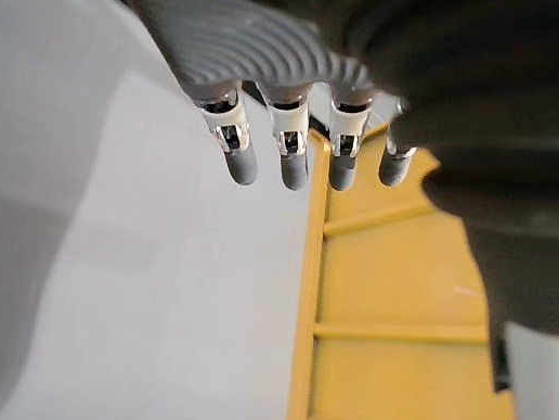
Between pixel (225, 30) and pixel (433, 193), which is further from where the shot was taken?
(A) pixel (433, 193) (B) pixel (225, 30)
(B) pixel (225, 30)
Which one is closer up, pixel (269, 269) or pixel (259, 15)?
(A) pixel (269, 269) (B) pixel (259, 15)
(B) pixel (259, 15)
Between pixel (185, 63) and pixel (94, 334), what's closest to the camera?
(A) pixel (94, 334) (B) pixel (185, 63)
(B) pixel (185, 63)
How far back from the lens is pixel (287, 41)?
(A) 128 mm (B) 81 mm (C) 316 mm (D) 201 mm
(B) 81 mm
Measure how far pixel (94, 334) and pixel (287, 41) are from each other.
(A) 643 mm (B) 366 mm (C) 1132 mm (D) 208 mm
(A) 643 mm
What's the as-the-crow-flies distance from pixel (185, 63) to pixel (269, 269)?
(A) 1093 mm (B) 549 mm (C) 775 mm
(C) 775 mm
